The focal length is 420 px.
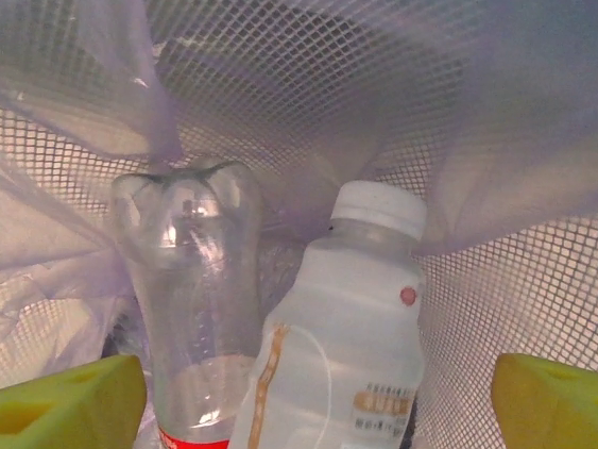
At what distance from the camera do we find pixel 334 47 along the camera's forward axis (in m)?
0.130

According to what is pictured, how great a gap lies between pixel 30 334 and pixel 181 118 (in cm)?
12.9

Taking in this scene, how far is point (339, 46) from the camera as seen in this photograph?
12.9 centimetres

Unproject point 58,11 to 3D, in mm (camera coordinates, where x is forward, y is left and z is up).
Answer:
(108, 62, 55)

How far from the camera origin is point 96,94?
0.133m

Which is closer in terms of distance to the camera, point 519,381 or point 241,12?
point 519,381

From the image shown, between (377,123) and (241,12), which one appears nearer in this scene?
(241,12)

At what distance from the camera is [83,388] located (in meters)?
0.074

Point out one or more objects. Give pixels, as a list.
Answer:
- milky white-capped bottle (342, 334)

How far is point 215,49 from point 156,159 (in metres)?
0.054

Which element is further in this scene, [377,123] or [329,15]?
[377,123]

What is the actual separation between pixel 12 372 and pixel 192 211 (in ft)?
0.416

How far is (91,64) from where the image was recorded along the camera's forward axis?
124 millimetres

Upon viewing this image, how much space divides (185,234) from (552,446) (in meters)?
0.120

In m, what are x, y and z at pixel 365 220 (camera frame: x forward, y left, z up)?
(0.160, -0.026, 0.001)

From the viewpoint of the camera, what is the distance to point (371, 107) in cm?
14.8

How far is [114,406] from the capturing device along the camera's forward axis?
81 millimetres

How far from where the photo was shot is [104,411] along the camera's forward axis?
7.8 centimetres
